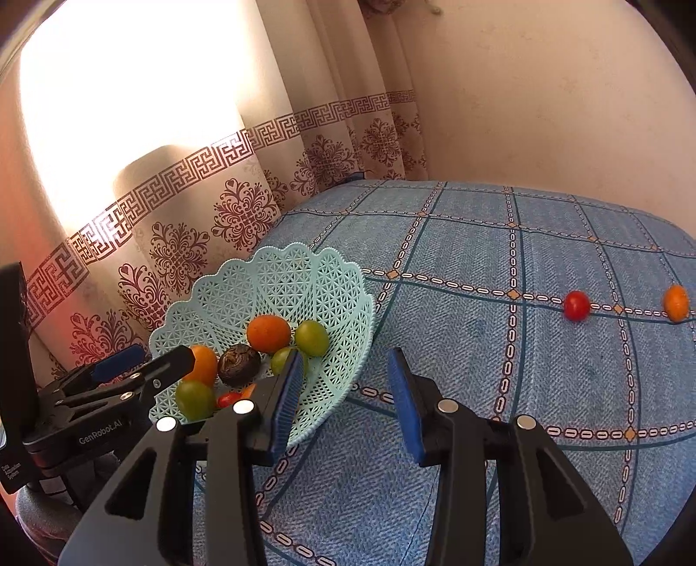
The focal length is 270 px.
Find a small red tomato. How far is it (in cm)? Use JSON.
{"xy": [573, 307], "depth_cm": 17.0}
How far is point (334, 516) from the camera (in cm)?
12.3
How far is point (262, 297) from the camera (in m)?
0.278
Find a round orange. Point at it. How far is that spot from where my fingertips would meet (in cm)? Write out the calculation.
Where the fingertips would meet: at (347, 361), depth ~ 12.9 cm
Round orange: at (269, 333), depth ~ 21.4 cm
Forward = object depth - fingertip depth = 21.4 - 12.9 = 8.5 cm
Right of the fingertips ~ -6.4 cm
Down from the fingertips ~ 0.1 cm
Straight-line distance = sqrt(forward**2 + right**2 + down**2) = sqrt(8.5**2 + (-6.4)**2 + 0.1**2) = 10.6 cm
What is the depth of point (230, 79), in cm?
32.7
